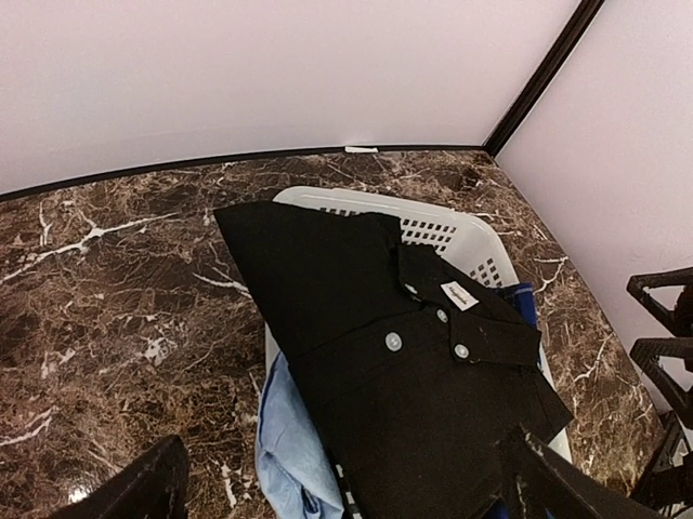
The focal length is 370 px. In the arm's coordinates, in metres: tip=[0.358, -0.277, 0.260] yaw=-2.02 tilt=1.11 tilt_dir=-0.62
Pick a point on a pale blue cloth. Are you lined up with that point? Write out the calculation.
Pale blue cloth: at (299, 487)
Spot straight below the gripper: (279, 480)
Offset right in the image ≈ 0.014 m
Offset up in the image ≈ -0.002 m
Image right, in the arm's axes = (cos(yaw), sin(yaw)) = (cos(-2.02), sin(-2.02)) = (-0.434, -0.901)
Image up, in the arm's axes = (-sin(yaw), cos(yaw)) = (0.901, -0.434)
Move = offset right · image right + offset up · image up = 0.014 · (-0.434, -0.901) + (-0.002) · (0.901, -0.434) = (-0.008, -0.012) m
Target = tip + move = (0.358, -0.277) + (-0.008, -0.012) = (0.350, -0.289) m
Distance to move = √((-0.008)² + (-0.012)²) = 0.014 m
Lined up (within 0.02 m)? 0.014 < 0.02, so yes
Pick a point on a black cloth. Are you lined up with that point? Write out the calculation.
Black cloth: at (413, 418)
Spot straight below the gripper: (279, 480)
Offset right in the image ≈ 0.074 m
Offset up in the image ≈ 0.037 m
Image right, in the arm's axes = (cos(yaw), sin(yaw)) = (cos(-2.02), sin(-2.02)) = (-0.434, -0.901)
Image up, in the arm's axes = (-sin(yaw), cos(yaw)) = (0.901, -0.434)
Move = offset right · image right + offset up · image up = 0.074 · (-0.434, -0.901) + 0.037 · (0.901, -0.434) = (0.001, -0.083) m
Target = tip + move = (0.358, -0.277) + (0.001, -0.083) = (0.359, -0.360) m
Distance to move = √(0.001² + (-0.083)²) = 0.083 m
Lined up (within 0.02 m)? 0.083 ≥ 0.02, so no
